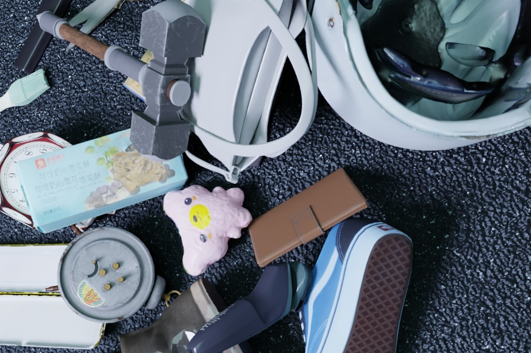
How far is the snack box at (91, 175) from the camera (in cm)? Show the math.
Opposite edges: (27, 205), (182, 156)
True size ~ 18.0 cm
Size in pixels = sqrt((182 - 27)**2 + (205 - 156)**2) = 163 px
Focal length ~ 560 px
Distance from the camera = focal length * true size / size in pixels = 560 * 18.0 / 163 = 61.8 cm
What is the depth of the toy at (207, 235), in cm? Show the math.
Opposite edges: (170, 191), (200, 274)
True size ~ 9.7 cm
Size in pixels = sqrt((200 - 170)**2 + (274 - 191)**2) = 88 px
Distance from the camera = focal length * true size / size in pixels = 560 * 9.7 / 88 = 61.7 cm
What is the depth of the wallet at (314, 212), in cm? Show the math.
Opposite edges: (253, 250), (357, 187)
True size ~ 12.5 cm
Size in pixels = sqrt((357 - 253)**2 + (250 - 187)**2) = 122 px
Distance from the camera = focal length * true size / size in pixels = 560 * 12.5 / 122 = 57.4 cm
